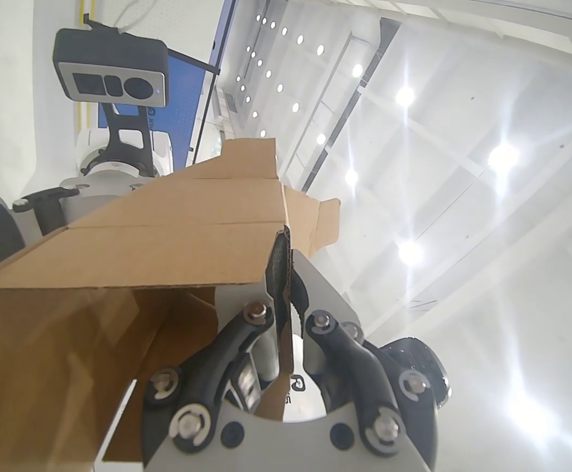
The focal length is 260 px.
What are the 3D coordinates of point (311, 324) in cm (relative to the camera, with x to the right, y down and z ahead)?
(0.9, 3.1, 8.7)

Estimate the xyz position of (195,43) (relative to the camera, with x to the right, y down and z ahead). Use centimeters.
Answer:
(-81.1, -173.2, 234.9)

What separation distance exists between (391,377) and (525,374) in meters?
4.678

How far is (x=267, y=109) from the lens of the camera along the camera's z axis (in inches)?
288.87

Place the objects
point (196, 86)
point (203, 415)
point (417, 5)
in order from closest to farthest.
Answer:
point (203, 415), point (196, 86), point (417, 5)

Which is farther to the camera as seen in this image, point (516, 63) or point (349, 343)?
point (516, 63)

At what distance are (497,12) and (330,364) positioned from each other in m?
5.040

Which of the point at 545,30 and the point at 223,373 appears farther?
the point at 545,30

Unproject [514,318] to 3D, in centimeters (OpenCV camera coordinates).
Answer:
(315.2, 112.4, 328.9)

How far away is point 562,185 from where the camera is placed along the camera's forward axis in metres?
3.070

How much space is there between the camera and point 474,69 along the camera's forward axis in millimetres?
3897

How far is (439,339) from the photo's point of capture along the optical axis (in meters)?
4.088

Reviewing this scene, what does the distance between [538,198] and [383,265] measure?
2545 mm

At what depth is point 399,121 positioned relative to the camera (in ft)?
15.554

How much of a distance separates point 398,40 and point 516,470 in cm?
689.6

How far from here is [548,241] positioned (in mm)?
3116

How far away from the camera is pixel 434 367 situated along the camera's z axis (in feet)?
1.688

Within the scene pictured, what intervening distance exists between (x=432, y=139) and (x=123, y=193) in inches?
202.83

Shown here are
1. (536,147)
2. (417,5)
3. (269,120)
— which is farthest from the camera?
(269,120)

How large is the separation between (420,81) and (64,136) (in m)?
5.144

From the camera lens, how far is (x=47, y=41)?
5.360 feet

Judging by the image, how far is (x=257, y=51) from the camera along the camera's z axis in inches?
301.50

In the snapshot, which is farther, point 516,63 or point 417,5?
point 417,5
